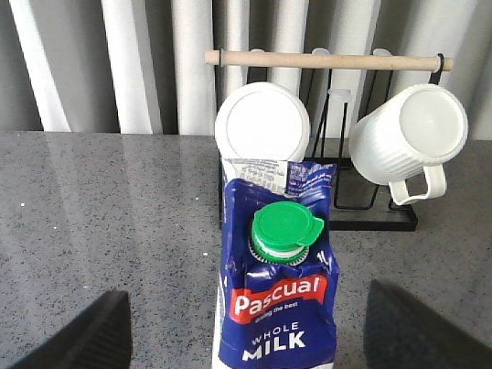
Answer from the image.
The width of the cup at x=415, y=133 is 11cm.
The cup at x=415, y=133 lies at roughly 40cm from the camera.
